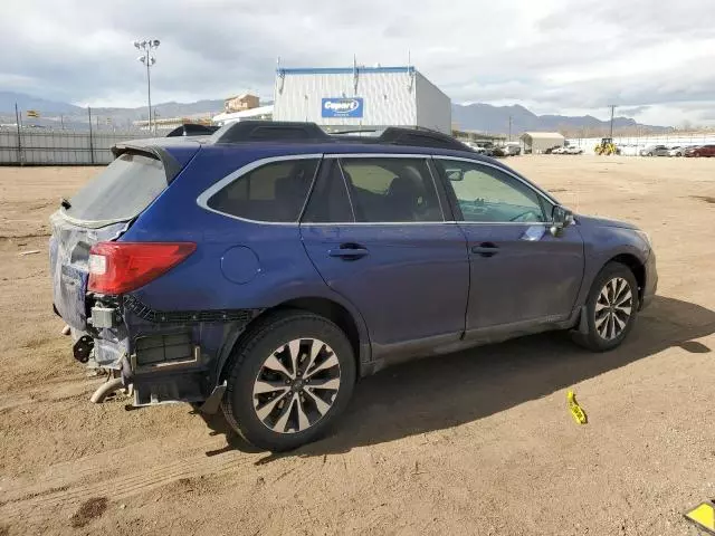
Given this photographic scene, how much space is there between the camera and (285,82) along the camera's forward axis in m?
38.5

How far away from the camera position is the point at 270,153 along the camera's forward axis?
11.8ft

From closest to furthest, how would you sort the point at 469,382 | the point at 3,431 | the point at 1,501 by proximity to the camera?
the point at 1,501, the point at 3,431, the point at 469,382

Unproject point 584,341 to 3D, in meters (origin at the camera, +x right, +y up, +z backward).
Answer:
(1.90, -0.61, -5.07)

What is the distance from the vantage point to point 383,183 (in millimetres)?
4012

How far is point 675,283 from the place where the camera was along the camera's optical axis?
7648mm

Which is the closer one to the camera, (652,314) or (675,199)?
(652,314)

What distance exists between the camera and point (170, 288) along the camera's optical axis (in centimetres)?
311

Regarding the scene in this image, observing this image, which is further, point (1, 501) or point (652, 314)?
point (652, 314)

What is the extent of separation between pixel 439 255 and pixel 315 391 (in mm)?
1198

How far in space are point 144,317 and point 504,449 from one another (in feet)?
7.17

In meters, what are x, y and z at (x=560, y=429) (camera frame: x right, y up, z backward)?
(1.28, -1.02, -3.84)

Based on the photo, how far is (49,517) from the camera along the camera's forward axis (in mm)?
2955

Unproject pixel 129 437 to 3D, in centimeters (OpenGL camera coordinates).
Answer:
(-140, -103, -371)

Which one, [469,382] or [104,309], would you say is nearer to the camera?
[104,309]

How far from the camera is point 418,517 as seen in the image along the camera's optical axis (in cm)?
298

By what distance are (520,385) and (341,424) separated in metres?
1.46

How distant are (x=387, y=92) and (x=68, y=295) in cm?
3783

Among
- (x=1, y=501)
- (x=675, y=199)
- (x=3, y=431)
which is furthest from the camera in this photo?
(x=675, y=199)

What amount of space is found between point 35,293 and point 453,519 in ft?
18.7

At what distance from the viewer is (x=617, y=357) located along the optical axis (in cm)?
507

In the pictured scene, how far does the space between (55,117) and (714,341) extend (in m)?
57.4

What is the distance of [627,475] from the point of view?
3.33 m
